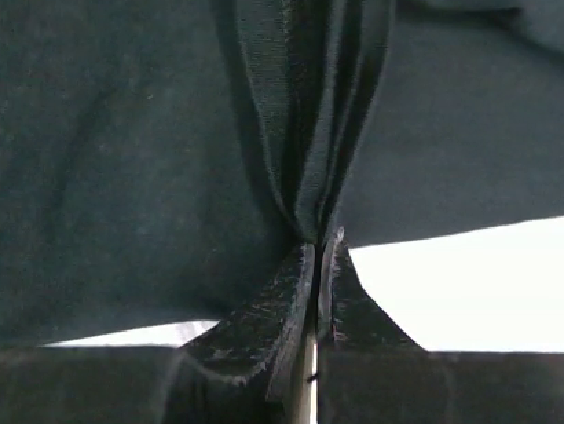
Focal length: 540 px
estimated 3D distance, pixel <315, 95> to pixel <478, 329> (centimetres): 17.3
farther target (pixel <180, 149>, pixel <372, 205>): pixel <372, 205>
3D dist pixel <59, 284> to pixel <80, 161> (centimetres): 3.9
